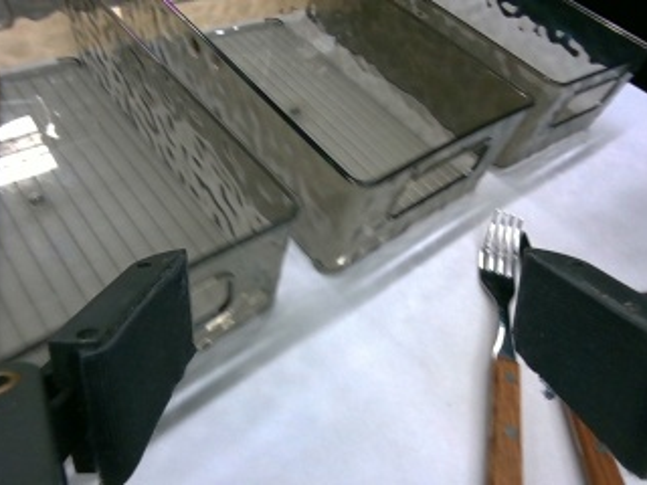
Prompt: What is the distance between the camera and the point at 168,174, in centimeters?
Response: 27.6 cm

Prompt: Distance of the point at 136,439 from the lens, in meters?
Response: 0.073 m

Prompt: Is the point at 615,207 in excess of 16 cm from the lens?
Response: yes

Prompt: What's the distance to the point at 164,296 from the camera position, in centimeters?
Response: 8.4 cm

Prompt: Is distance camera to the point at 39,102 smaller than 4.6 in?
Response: no

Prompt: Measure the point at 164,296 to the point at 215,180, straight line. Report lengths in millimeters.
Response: 157 mm

